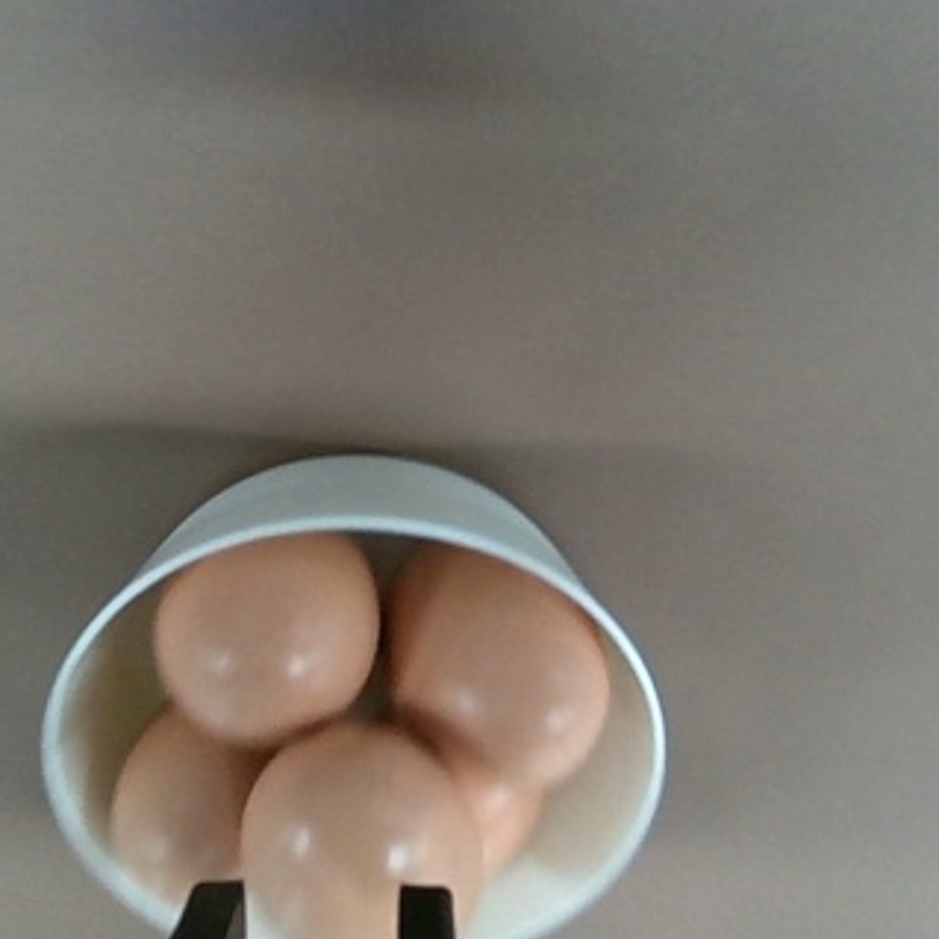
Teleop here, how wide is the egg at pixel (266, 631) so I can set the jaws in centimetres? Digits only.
3.9
